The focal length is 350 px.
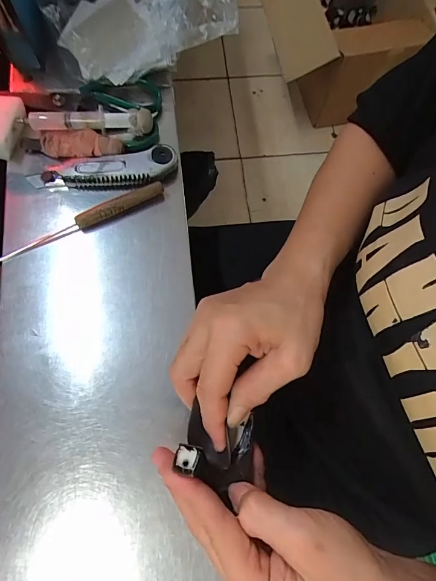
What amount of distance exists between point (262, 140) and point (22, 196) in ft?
3.872

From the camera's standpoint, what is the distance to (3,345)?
13.54 inches

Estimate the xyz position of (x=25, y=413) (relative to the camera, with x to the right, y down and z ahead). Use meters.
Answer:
(-0.181, 0.115, 0.328)

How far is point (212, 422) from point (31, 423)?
0.666 feet

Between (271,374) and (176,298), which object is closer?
(271,374)

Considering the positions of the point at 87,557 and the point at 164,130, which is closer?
the point at 87,557

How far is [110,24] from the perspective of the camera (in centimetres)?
42.7

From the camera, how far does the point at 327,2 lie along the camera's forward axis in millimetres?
1453

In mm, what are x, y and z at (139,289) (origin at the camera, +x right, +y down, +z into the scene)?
(-83, -1, 367)

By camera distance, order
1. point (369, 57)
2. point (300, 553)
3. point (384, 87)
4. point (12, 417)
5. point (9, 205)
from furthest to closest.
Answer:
1. point (369, 57)
2. point (9, 205)
3. point (12, 417)
4. point (384, 87)
5. point (300, 553)

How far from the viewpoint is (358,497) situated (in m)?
0.334

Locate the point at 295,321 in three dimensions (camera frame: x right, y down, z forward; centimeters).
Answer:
(4.9, 2.0, 22.0)

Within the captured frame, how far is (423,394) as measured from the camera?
0.197 m

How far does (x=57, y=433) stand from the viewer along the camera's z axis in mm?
324

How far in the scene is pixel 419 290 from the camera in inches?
7.76

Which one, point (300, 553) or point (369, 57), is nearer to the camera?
point (300, 553)

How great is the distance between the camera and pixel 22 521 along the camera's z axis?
301 mm

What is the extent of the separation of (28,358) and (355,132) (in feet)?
1.241

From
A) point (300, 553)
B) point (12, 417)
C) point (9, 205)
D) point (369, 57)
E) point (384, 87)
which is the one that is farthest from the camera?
point (369, 57)

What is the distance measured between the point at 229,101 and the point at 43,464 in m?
1.578

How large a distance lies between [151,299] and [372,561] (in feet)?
0.889

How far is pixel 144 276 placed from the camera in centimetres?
37.1

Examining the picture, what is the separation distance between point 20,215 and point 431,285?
1.311 feet
